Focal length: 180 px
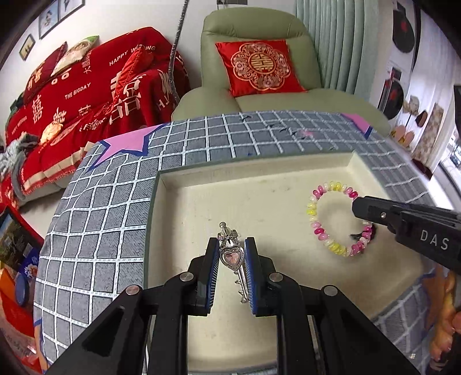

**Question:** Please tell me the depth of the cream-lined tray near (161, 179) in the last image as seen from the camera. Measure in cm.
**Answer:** 20.8

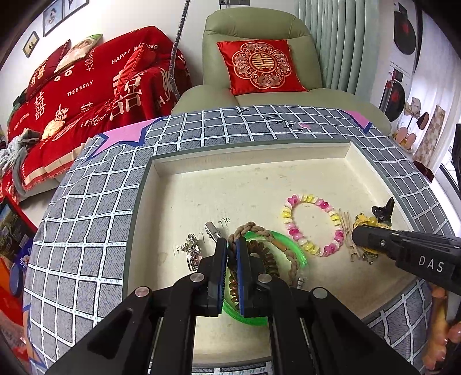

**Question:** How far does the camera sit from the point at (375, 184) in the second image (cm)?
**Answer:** 18.3

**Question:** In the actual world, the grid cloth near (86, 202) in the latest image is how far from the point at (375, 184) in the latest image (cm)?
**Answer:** 41.6

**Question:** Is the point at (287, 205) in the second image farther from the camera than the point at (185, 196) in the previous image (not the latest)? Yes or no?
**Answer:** no

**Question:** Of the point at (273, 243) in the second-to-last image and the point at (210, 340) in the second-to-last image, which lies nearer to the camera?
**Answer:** point at (210, 340) in the second-to-last image

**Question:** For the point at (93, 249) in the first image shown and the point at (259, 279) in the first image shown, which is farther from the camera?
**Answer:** point at (93, 249) in the first image shown

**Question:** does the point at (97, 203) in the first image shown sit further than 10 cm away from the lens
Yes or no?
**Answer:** yes

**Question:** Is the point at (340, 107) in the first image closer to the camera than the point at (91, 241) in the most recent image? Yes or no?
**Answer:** no

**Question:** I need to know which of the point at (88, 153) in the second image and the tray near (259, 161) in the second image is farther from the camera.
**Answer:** point at (88, 153) in the second image

